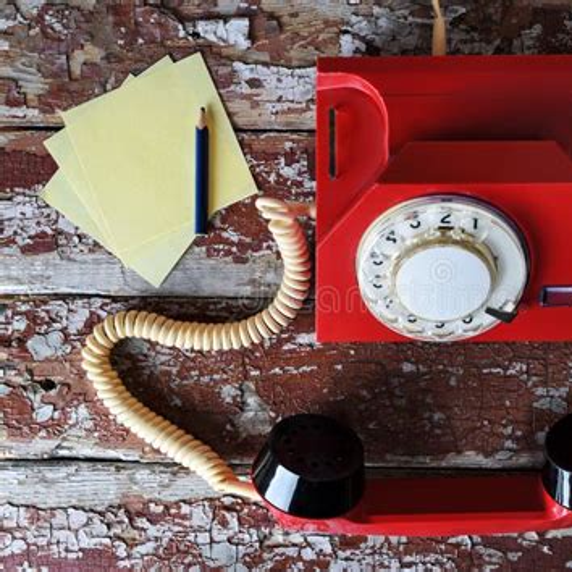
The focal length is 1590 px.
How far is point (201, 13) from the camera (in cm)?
90.3
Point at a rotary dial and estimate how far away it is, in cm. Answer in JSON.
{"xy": [441, 267], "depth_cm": 76.8}
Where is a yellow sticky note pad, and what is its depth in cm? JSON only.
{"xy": [146, 165], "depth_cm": 90.4}
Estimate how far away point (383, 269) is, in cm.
78.7
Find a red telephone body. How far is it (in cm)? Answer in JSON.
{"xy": [521, 168], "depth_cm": 77.0}
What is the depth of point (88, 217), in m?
0.913
